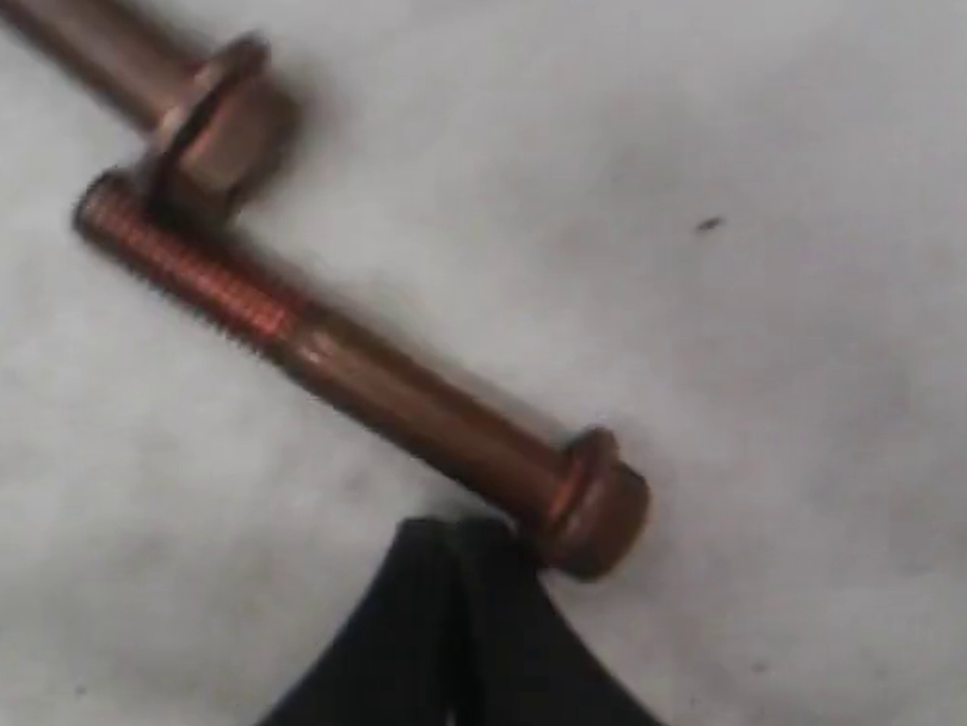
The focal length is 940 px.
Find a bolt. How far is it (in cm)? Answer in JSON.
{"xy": [578, 501], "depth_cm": 11.1}
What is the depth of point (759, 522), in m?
0.127
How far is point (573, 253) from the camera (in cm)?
11.5
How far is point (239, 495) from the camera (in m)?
0.123
